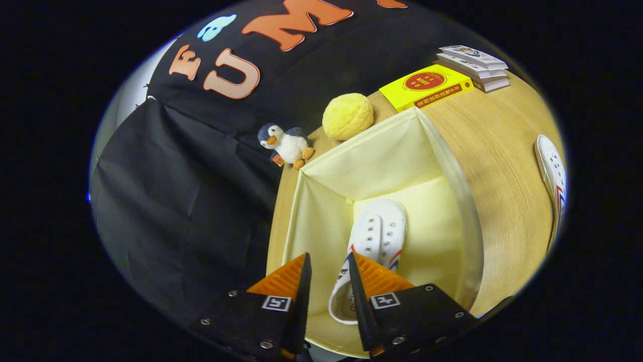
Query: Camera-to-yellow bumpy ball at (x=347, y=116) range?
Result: 394mm.
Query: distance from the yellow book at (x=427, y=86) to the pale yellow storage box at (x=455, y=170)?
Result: 400mm.
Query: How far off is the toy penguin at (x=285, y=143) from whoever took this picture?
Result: 582mm.
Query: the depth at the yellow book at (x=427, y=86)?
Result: 297mm.
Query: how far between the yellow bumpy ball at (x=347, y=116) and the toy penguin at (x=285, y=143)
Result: 282mm.
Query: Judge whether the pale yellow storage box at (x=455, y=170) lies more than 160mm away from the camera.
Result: No.
